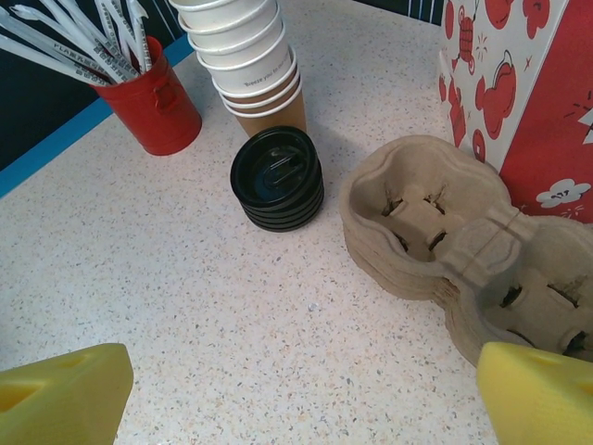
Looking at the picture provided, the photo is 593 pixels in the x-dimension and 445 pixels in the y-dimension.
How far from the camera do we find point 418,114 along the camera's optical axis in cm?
43.8

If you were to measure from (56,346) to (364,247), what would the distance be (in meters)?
0.345

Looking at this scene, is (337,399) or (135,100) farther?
(135,100)

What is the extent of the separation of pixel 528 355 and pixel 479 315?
0.150m

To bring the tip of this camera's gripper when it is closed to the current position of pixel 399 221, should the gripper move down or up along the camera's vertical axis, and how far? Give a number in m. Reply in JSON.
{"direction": "up", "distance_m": 0.039}

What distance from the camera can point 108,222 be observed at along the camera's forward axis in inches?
17.83

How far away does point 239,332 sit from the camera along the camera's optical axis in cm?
34.7

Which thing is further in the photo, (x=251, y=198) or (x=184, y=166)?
(x=184, y=166)

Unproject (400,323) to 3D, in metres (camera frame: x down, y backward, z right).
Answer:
(0.086, -0.321, 0.091)

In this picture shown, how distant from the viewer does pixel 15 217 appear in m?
0.494

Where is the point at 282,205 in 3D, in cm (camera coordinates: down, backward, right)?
(-1.9, -33.3, -1.4)

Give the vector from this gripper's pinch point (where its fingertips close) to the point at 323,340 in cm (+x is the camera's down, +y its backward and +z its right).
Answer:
(6.9, -23.4, 2.2)

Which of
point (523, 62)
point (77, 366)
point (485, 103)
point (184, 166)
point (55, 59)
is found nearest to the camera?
point (77, 366)

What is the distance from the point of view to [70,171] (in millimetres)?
519

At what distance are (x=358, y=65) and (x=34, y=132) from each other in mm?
516

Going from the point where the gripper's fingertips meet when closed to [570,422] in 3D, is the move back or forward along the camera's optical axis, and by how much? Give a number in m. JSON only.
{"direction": "back", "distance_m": 0.030}

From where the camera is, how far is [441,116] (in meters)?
0.430

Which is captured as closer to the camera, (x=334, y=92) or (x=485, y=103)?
(x=485, y=103)

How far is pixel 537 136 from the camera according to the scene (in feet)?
0.785

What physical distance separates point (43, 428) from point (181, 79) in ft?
1.965

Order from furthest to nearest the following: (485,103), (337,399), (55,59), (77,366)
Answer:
(55,59) > (337,399) > (485,103) > (77,366)

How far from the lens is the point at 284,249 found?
382mm

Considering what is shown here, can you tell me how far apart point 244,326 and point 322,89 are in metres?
0.330

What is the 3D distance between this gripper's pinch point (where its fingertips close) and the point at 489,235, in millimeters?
192

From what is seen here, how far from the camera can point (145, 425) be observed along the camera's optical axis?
321 mm

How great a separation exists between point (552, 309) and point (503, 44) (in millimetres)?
182

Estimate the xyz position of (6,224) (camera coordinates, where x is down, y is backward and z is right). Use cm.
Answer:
(-0.2, -49.0, -39.9)
